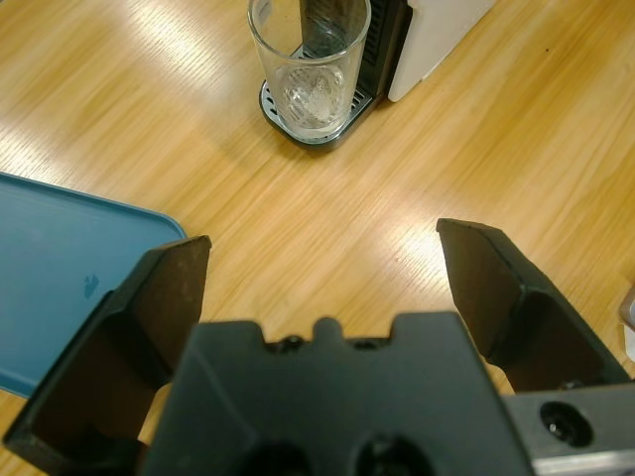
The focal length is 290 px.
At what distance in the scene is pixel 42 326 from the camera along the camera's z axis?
0.795ft

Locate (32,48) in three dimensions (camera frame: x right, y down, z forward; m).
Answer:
(-0.305, -0.219, 0.289)

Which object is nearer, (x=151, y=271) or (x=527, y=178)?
(x=151, y=271)

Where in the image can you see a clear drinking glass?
[309, 59]

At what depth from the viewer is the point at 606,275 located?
10.22 inches

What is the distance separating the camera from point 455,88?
11.31 inches

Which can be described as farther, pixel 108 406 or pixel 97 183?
pixel 97 183

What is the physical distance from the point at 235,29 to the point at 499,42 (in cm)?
26.9

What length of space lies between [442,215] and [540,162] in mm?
111

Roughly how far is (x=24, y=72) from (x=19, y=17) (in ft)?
0.277

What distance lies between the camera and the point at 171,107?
27.9cm

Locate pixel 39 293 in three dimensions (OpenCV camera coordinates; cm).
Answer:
(-24.3, 3.0, 24.7)

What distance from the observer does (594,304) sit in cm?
25.5

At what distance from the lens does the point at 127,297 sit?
2.91 inches

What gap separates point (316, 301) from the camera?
0.252 metres

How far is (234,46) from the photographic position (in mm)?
291

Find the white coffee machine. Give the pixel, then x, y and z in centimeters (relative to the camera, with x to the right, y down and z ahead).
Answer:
(437, 30), at (8.6, -17.3, 22.2)

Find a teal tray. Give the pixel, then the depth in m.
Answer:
(61, 268), 0.251 m

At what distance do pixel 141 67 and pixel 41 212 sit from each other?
166 millimetres
